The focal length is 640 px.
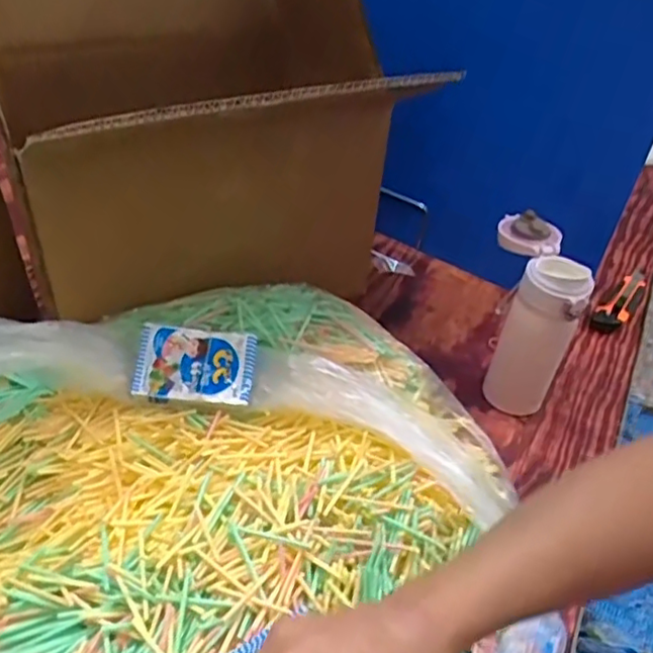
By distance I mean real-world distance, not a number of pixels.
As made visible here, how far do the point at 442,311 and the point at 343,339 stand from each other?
273 millimetres

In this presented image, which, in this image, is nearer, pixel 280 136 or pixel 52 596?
pixel 52 596

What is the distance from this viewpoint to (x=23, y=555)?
1.680 feet

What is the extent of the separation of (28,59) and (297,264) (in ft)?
1.24

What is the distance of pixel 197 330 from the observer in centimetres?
62.0

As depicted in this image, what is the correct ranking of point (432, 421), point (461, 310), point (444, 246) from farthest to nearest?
point (444, 246) > point (461, 310) > point (432, 421)

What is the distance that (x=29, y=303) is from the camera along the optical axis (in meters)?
0.74

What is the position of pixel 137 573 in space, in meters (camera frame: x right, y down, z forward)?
(-0.141, 0.185, 0.479)

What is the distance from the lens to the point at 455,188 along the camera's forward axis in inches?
33.67

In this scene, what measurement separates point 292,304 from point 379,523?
25.9cm

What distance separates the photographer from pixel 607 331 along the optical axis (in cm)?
84.7

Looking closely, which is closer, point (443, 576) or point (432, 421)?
point (443, 576)

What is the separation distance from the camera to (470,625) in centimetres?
31.9

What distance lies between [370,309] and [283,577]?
1.529ft

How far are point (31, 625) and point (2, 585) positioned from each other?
0.131ft

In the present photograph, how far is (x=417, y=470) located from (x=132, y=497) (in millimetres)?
242

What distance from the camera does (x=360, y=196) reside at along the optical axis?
74.7cm

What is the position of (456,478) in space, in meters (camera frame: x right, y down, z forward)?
(0.107, 0.126, 0.529)

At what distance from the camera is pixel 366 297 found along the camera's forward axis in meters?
0.88

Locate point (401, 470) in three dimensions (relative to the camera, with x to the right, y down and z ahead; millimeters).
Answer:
(64, 122, 541)

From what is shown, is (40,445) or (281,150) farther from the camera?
(281,150)

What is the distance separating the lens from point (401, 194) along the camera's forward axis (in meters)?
0.93

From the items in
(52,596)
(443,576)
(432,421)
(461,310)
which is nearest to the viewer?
(443,576)
